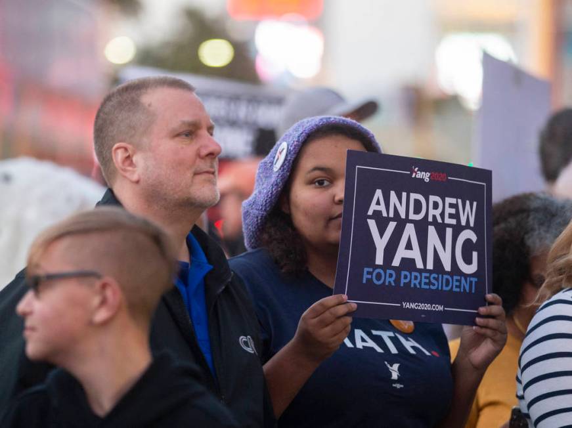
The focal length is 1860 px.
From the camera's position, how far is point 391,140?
45.8 metres

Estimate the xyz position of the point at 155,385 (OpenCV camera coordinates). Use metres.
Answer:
(-0.28, 0.37, 3.98)

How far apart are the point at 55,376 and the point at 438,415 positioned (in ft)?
7.22

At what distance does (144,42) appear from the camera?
48.1 m

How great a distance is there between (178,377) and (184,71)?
125ft

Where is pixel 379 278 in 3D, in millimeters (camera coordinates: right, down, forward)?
(272, 186, 5402)

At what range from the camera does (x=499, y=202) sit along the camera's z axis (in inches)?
299

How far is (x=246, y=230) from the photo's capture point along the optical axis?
6591 mm

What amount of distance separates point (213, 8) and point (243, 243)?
4810 cm

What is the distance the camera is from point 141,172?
5452 mm

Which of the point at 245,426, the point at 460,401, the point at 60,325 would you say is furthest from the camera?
the point at 460,401

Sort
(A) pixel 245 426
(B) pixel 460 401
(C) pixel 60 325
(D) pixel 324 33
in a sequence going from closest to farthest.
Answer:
(C) pixel 60 325 → (A) pixel 245 426 → (B) pixel 460 401 → (D) pixel 324 33

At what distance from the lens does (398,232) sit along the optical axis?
551cm

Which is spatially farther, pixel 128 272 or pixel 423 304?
pixel 423 304

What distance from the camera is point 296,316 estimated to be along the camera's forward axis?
590 cm

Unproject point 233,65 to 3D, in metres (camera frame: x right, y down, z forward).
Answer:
(-1.20, -3.38, 42.52)

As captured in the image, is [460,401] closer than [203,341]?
No

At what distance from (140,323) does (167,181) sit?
1.30 metres

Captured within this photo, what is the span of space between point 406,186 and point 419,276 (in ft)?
0.93

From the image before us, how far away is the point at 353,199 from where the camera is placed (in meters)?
5.42

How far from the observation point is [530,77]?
1016 cm

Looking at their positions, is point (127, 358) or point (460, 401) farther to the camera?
point (460, 401)

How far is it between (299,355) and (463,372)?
97 cm
